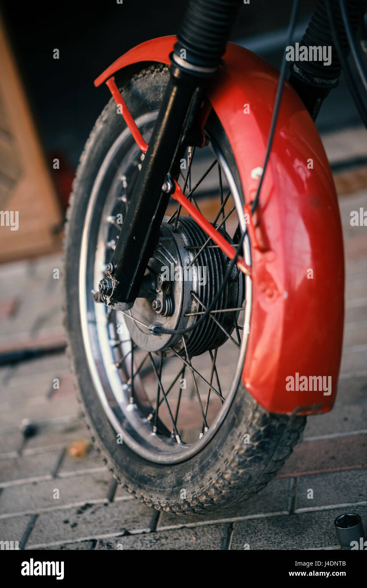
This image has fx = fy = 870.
**Question:** Which is nearer to us in this shot, the glossy red fender @ (x=285, y=230) or the front fork @ (x=150, y=191)?
(A) the glossy red fender (B) the front fork
**Answer:** A

**Question:** Which is nearer to us in this shot, the point at (x=297, y=311) or the wheel hub @ (x=185, y=293)?
(A) the point at (x=297, y=311) (B) the wheel hub @ (x=185, y=293)
**Answer:** A

**Question:** Which is nearer to us in this shot, the point at (x=210, y=463) or the point at (x=121, y=438)?
(A) the point at (x=210, y=463) (B) the point at (x=121, y=438)
**Answer:** A

**Question:** How much is the distance from the glossy red fender @ (x=285, y=230) to the point at (x=210, y=463)?
(A) 8.8 centimetres (B) 20.8 centimetres (C) 32.0 centimetres (D) 13.5 centimetres
**Answer:** C

**Question:** Is distance camera to the red brace bracket @ (x=178, y=190) smaller than 200 centimetres?
(A) Yes (B) No
**Answer:** A

**Question:** Estimate the distance from the camera to the gray paving stone @ (x=245, y=509).
(A) 125.8 centimetres (B) 183.2 centimetres
**Answer:** A

**Question:** Now find how far the front fork @ (x=150, y=191) is from the wheel hub @ (x=185, y=293).
(A) 14.5 centimetres (B) 8.1 centimetres (C) 4.5 centimetres
**Answer:** A

